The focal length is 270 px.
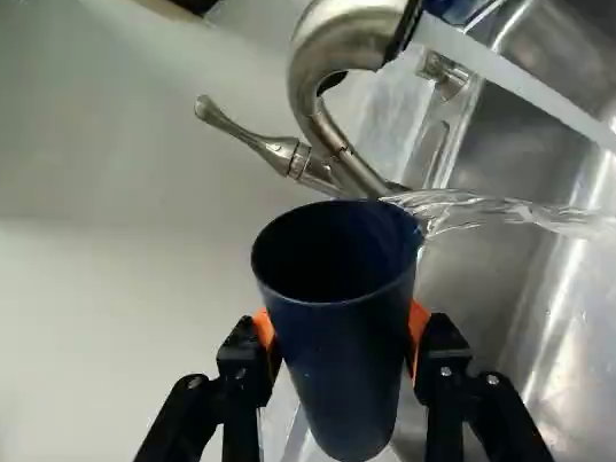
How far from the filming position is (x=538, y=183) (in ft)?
1.10

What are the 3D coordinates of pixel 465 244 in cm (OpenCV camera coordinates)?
(19.9, 1.7, 32.8)

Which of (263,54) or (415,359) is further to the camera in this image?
(263,54)

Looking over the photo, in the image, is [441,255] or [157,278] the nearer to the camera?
[441,255]

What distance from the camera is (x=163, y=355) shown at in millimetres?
409

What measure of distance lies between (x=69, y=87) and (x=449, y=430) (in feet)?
1.66

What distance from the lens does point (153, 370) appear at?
0.41 m

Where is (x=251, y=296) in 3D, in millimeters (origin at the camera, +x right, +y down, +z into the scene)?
(-86, 102, 435)

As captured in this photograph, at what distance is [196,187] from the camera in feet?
1.35

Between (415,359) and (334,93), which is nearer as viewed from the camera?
(415,359)

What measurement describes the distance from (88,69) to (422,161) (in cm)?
43.5

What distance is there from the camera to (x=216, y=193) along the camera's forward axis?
0.42 meters

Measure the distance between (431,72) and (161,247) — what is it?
17.13 inches

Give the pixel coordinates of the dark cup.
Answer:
(340, 358)

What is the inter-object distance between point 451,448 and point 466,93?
0.40m

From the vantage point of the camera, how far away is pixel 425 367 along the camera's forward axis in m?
0.12

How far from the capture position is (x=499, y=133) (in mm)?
333

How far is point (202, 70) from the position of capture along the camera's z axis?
0.41 m
